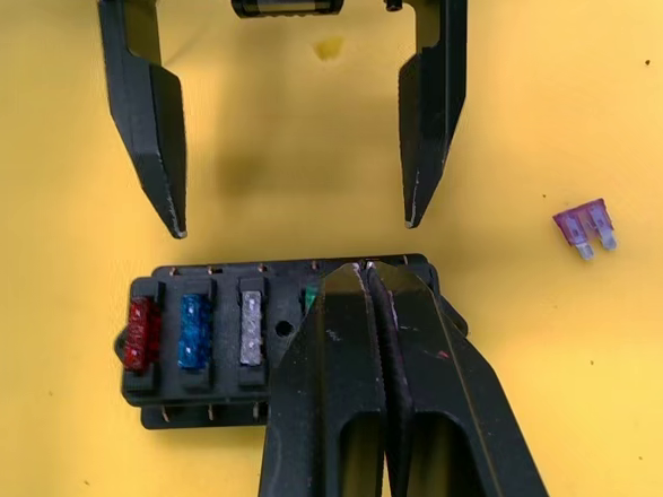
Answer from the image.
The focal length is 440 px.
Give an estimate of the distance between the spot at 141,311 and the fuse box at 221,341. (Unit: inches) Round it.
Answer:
1 in
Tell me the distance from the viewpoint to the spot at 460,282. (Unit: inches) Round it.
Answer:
6 in
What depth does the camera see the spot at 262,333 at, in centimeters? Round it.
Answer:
12 cm
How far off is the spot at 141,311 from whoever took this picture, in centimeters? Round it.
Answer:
12 cm
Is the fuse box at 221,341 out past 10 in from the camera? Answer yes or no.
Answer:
no
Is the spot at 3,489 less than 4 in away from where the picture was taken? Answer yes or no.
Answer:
no
